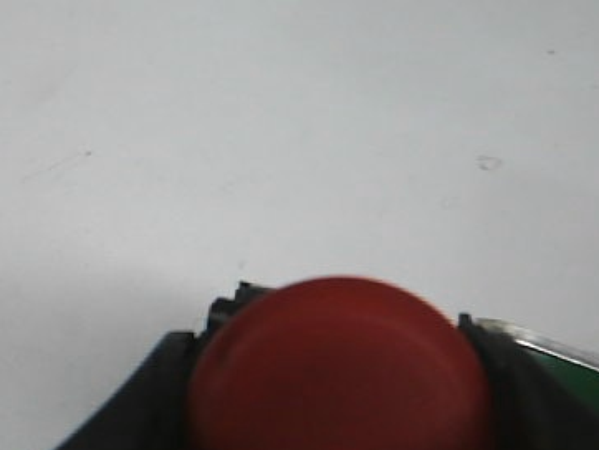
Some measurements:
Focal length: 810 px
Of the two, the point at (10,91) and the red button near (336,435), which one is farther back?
The point at (10,91)

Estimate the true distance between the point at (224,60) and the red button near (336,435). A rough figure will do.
23 cm

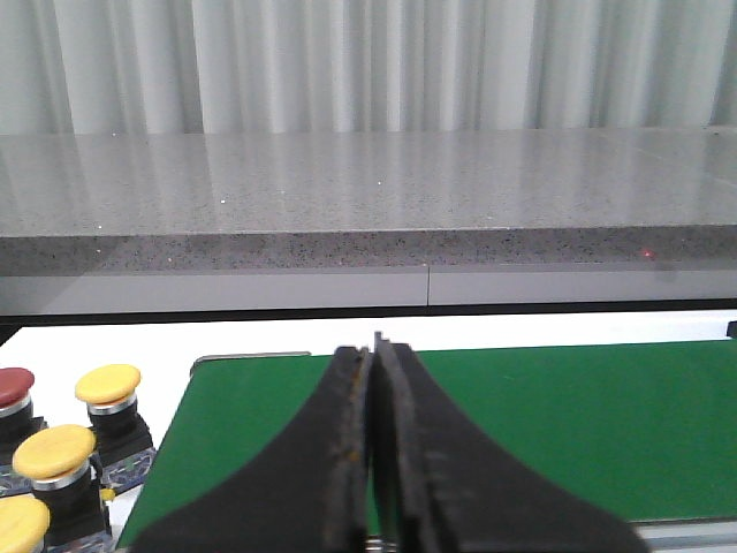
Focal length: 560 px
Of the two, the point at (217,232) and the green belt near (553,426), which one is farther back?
The point at (217,232)

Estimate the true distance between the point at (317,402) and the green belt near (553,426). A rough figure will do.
27 cm

